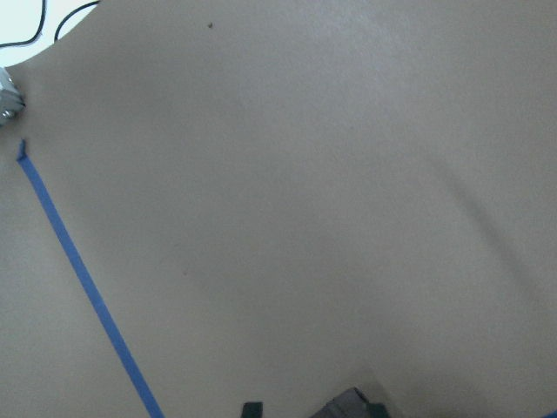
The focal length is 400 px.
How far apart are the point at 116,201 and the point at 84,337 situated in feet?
0.344

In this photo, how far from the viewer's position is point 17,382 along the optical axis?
31.6 cm

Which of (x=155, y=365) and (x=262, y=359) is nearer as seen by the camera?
(x=262, y=359)

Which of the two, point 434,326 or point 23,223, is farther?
point 23,223

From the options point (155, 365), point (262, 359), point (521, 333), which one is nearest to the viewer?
point (521, 333)

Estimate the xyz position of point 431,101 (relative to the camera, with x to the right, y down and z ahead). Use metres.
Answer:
(0.093, -0.065, 0.246)

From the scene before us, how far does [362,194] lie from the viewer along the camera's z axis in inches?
9.96

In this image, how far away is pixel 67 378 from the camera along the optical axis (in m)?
0.304

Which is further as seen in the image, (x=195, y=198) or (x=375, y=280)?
(x=195, y=198)

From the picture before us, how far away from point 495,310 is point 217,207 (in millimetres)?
184

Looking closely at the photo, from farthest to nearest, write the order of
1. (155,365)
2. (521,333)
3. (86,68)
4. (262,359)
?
(86,68) > (155,365) > (262,359) > (521,333)

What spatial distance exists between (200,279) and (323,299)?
0.086 m

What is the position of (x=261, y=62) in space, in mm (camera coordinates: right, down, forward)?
(-12, -100, 277)

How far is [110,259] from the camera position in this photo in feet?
0.983

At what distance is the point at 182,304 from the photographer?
0.282m

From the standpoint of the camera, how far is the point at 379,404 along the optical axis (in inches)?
9.49

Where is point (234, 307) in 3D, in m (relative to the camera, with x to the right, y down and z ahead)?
(-0.030, 0.068, 0.272)

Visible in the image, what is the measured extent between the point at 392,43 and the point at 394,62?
1.2 cm

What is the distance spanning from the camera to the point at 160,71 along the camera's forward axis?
297 mm

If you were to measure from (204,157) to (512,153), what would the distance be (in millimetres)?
195

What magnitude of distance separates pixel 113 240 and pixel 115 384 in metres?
0.105

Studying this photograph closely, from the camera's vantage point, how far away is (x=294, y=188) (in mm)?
265

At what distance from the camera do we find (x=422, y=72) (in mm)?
248
